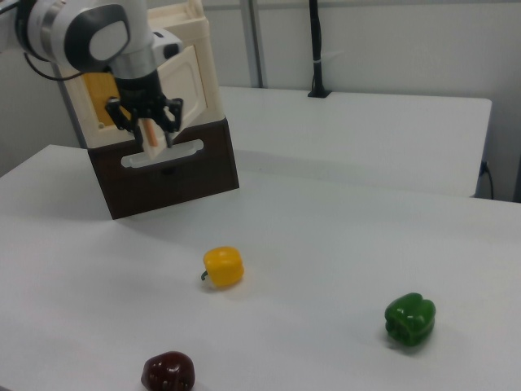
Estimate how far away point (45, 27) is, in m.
0.676
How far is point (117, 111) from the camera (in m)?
0.902
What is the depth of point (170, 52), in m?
0.835
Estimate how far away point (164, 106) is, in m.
0.887
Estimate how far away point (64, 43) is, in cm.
66.8
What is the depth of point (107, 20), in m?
0.687
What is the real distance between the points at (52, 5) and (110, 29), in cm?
8.3
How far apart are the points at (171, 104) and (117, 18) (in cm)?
21.4
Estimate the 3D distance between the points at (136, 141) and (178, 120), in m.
0.106
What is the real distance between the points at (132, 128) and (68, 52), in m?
0.264
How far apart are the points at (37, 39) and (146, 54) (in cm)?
16.5
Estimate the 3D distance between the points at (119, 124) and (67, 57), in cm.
24.9
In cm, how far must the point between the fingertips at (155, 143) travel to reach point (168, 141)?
3.6
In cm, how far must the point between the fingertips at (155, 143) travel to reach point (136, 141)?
3.8
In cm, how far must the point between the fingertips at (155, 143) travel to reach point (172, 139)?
4.2
